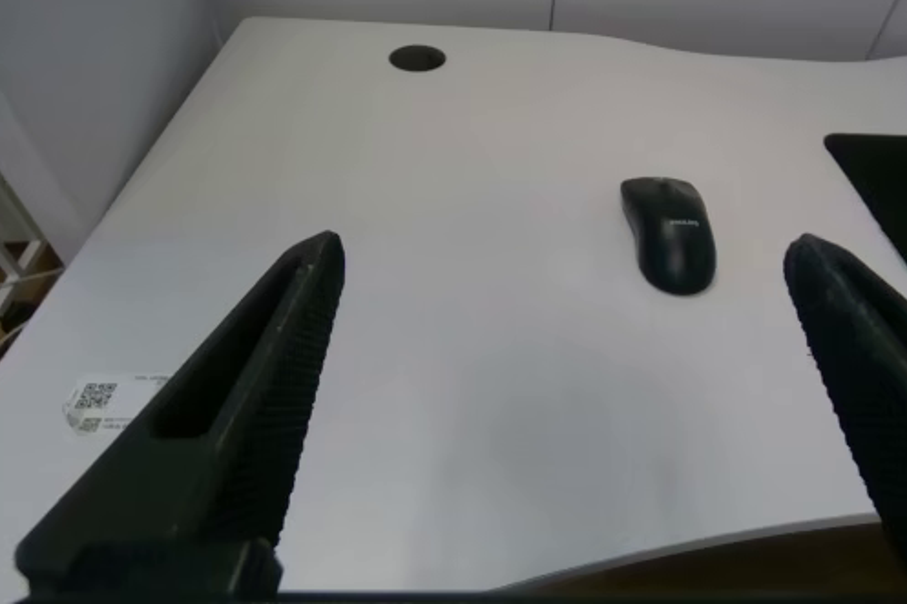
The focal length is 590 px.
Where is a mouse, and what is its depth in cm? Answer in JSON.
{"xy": [665, 210], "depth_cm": 41.9}
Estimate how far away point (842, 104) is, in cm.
61.3
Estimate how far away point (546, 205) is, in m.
0.466
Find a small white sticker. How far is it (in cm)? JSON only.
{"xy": [110, 396], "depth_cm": 32.2}
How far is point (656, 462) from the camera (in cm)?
32.0
